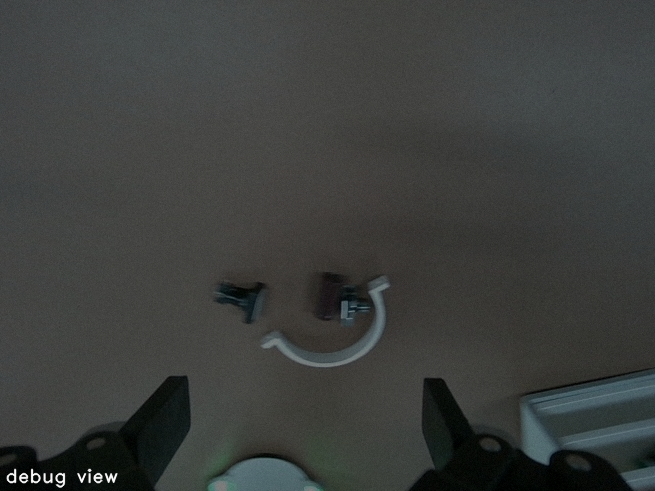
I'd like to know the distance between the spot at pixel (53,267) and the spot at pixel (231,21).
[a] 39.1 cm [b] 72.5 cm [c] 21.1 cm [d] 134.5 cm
[a] 39.1 cm

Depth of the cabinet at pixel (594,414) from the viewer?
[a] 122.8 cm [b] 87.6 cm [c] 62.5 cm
[c] 62.5 cm

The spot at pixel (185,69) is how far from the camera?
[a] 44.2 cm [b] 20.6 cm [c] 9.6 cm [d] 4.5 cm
[a] 44.2 cm

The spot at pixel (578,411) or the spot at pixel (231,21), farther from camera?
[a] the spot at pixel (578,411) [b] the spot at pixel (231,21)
[a] the spot at pixel (578,411)

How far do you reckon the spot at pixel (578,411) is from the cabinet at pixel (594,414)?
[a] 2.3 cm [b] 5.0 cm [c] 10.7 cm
[a] 2.3 cm

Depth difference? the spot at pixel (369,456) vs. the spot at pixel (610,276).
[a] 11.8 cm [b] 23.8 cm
[a] 11.8 cm

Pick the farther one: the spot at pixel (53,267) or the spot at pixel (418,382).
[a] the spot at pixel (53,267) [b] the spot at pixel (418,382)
[b] the spot at pixel (418,382)

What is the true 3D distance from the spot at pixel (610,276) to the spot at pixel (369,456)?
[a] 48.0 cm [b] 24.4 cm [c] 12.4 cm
[a] 48.0 cm

